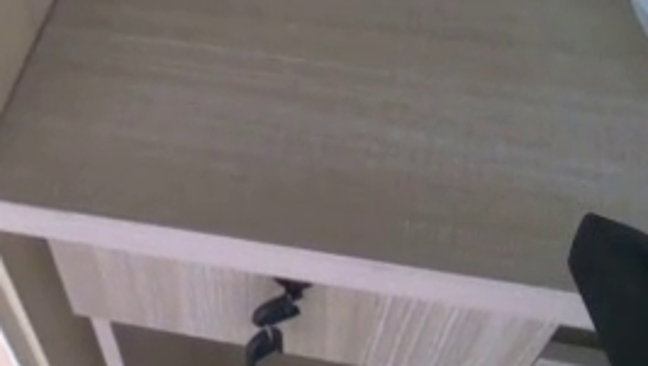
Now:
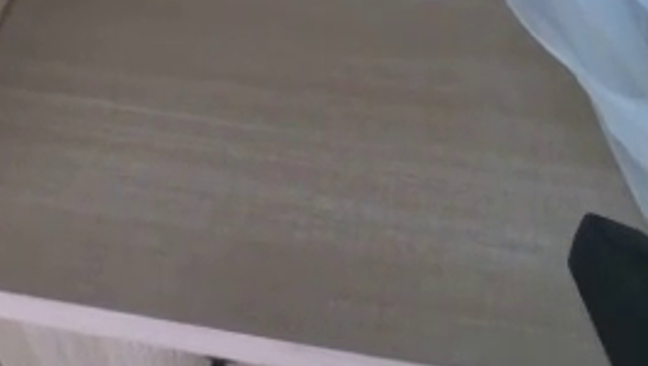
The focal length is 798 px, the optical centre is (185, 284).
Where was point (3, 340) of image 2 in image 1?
[75, 270]
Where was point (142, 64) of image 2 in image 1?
[211, 7]
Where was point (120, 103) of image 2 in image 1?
[192, 43]
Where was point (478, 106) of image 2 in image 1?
[539, 45]
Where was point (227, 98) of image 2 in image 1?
[295, 38]
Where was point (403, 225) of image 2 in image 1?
[471, 154]
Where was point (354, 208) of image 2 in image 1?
[423, 139]
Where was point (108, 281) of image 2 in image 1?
[190, 205]
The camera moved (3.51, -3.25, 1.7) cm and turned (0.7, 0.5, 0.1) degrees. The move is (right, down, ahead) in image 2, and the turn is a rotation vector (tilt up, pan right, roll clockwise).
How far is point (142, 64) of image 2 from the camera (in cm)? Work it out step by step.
Same point in image 1: (211, 7)
Lens distortion: small
Without the rotation = (211, 7) rotated by (-0.7, -0.5, -0.1) degrees = (203, 18)
Parallax in x = 203 - 142 = 61 px
Pixels from centre = 203 - 185 = 18 px
Depth = (focal length * move right - pixels from centre * move ahead) / parallax = (798 * 3.51 - 18 * 1.7) / 61 = (2800.98 - 30.6) / 61 = 2770.38 / 61 = 45.4 cm
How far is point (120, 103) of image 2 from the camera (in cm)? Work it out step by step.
Same point in image 1: (192, 43)
Lens distortion: small
Without the rotation = (192, 43) rotated by (-0.7, -0.5, -0.1) degrees = (185, 54)
Parallax in x = 185 - 120 = 65 px
Pixels from centre = 185 - 185 = 0 px
Depth = (focal length * move right - pixels from centre * move ahead) / parallax = (798 * 3.51 - 0 * 1.7) / 65 = (2800.98 - 0) / 65 = 2800.98 / 65 = 43.1 cm
